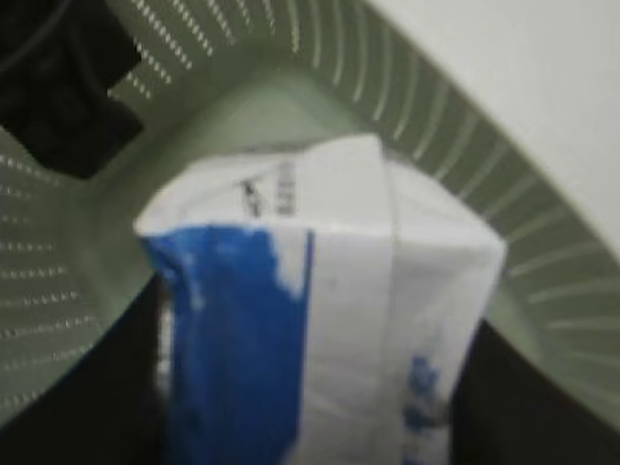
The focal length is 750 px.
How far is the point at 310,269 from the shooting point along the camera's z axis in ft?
0.241

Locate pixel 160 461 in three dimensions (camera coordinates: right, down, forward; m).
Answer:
(-0.016, 0.025, 0.084)

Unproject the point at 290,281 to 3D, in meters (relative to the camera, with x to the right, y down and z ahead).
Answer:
(-0.002, 0.005, 0.074)

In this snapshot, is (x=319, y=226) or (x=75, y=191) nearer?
(x=319, y=226)

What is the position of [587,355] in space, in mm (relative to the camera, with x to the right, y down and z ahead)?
(103, 45, 287)

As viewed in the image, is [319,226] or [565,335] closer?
[319,226]

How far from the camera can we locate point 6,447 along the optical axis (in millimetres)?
74

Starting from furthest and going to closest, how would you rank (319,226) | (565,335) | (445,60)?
(445,60) → (565,335) → (319,226)

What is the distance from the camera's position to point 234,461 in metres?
0.078

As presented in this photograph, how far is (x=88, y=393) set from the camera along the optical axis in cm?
8.3

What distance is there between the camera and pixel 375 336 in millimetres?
76

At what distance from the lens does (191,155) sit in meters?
0.328

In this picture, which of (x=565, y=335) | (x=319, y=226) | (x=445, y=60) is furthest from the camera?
(x=445, y=60)

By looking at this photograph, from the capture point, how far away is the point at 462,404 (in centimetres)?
8.2

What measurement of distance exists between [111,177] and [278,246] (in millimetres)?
269

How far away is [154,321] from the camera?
95mm

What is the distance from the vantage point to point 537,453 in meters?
0.072

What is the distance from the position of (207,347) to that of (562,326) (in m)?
0.241

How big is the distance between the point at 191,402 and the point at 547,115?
0.865ft

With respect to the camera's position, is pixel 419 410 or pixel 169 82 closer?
pixel 419 410

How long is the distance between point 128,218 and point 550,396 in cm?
26.8
